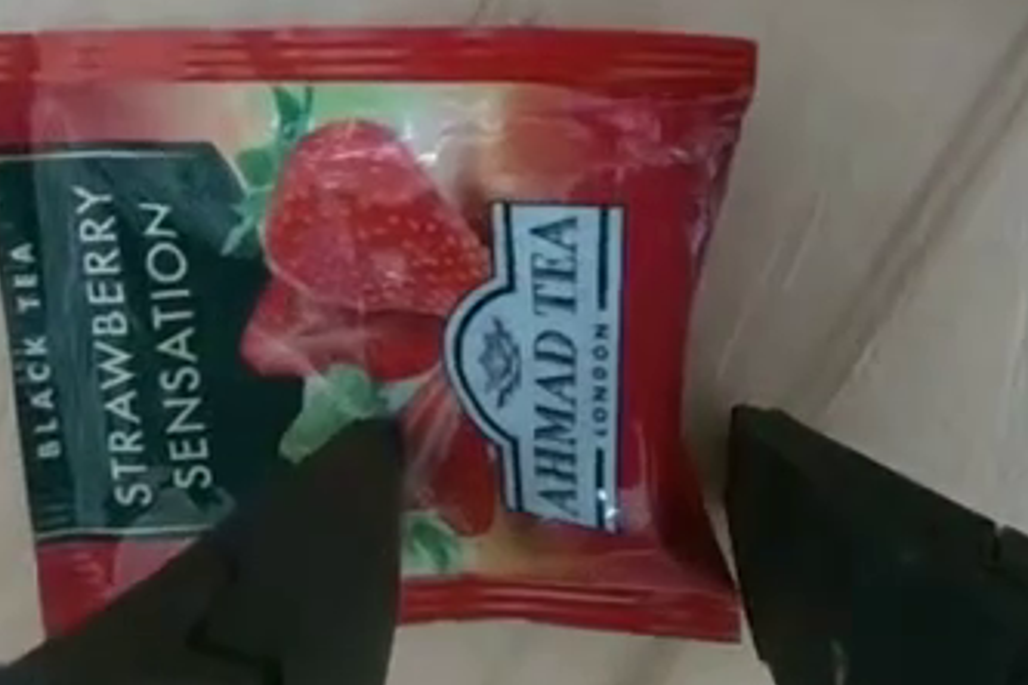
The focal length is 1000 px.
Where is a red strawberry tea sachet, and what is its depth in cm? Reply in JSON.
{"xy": [344, 223], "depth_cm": 9.1}
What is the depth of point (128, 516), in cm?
9.8
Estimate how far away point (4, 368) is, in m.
0.101
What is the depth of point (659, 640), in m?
0.103
